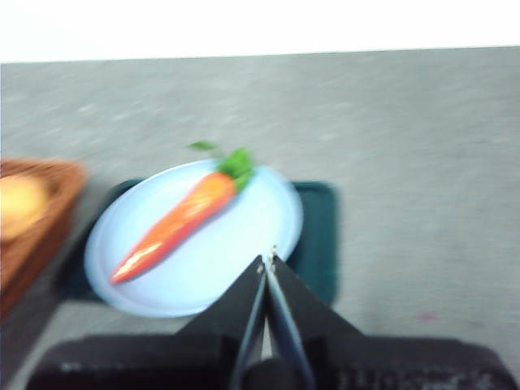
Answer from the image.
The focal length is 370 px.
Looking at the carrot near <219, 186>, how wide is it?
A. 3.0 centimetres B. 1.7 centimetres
A
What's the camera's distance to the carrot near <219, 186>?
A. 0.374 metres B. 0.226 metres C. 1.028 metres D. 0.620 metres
A
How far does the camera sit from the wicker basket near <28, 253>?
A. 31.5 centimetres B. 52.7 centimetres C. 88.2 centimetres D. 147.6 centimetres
A
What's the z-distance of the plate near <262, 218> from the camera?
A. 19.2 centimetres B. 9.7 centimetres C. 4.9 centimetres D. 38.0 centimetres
D
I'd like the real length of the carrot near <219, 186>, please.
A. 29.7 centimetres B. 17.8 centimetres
B
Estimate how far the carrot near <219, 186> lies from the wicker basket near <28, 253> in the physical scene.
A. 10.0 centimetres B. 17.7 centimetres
B
